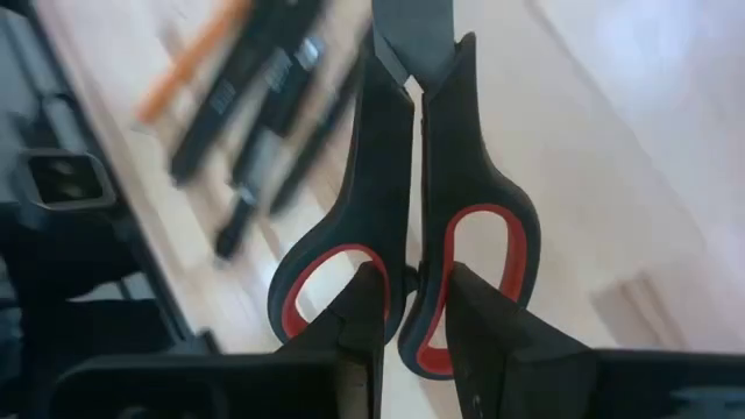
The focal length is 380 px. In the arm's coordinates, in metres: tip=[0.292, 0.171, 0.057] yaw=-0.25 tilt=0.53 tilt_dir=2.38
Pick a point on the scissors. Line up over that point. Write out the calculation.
Scissors: at (412, 48)
Where the gripper would land: (409, 275)
Error right in the image: about 0.010 m
Error up in the image: about 0.055 m
Image right, in the arm's axes = (cos(yaw), sin(yaw)) = (cos(-0.25), sin(-0.25)) = (0.969, -0.247)
Image up, in the arm's axes = (-sin(yaw), cos(yaw)) = (0.247, 0.969)
Move = error right * image right + error up * image up = 0.010 * (0.969, -0.247) + 0.055 * (0.247, 0.969) = (0.023, 0.051) m
Goal = tip + move = (0.292, 0.171) + (0.023, 0.051) = (0.315, 0.222) m
Distance to move = sqrt(0.023^2 + 0.051^2) = 0.056 m
Lined up already (within 0.02 m)? 0.056 >= 0.02, so no
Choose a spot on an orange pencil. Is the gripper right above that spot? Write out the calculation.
Orange pencil: at (167, 91)
Where the gripper would land: (409, 275)
Error right in the image: about -0.195 m
Error up in the image: about 0.080 m
Image right, in the arm's axes = (cos(yaw), sin(yaw)) = (cos(-0.25), sin(-0.25)) = (0.969, -0.247)
Image up, in the arm's axes = (-sin(yaw), cos(yaw)) = (0.247, 0.969)
Move = error right * image right + error up * image up = -0.195 * (0.969, -0.247) + 0.080 * (0.247, 0.969) = (-0.169, 0.126) m
Goal = tip + move = (0.292, 0.171) + (-0.169, 0.126) = (0.123, 0.297) m
Distance to move = sqrt((-0.169)^2 + 0.126^2) = 0.211 m
Lined up (within 0.02 m)? 0.211 >= 0.02, so no
